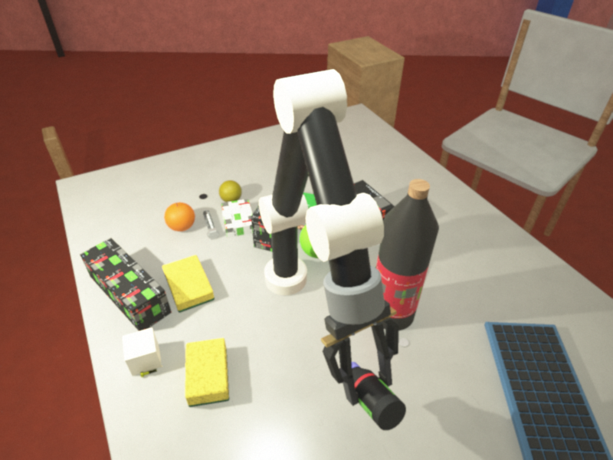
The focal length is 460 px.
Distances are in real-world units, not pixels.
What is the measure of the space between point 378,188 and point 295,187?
0.52m

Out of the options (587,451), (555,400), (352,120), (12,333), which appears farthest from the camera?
(12,333)

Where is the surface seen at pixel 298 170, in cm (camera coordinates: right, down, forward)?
(-1.2, -8.7, 66.5)

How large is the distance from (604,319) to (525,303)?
0.481 ft

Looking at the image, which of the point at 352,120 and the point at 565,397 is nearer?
the point at 565,397

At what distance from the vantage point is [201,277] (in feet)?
3.02

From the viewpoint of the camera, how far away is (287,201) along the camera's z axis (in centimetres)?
74.4

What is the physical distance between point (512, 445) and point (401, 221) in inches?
15.27

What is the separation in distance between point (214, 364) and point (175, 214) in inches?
15.19

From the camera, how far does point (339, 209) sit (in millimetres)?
522

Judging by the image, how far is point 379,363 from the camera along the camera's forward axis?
656 millimetres

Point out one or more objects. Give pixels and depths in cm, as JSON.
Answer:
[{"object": "box", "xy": [237, 218], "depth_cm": 105.5}, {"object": "cube", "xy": [142, 351], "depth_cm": 76.7}, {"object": "bottle", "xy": [407, 251], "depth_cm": 71.9}]

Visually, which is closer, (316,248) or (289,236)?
(316,248)

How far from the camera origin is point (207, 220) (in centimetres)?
106.1

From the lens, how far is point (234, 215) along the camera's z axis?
3.479 feet

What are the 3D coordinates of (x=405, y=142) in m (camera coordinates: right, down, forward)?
(0.295, -0.260, 1.354)

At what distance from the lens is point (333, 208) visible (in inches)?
20.60

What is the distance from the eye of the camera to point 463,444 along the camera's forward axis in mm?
709
